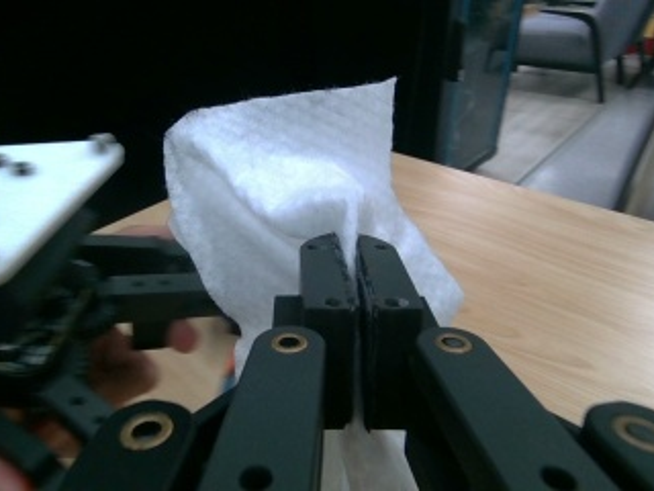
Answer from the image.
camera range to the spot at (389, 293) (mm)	82
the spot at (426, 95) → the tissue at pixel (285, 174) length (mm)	1397
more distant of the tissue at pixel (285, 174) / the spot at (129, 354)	spot at (129, 354)
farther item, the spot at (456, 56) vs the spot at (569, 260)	spot at (456, 56)
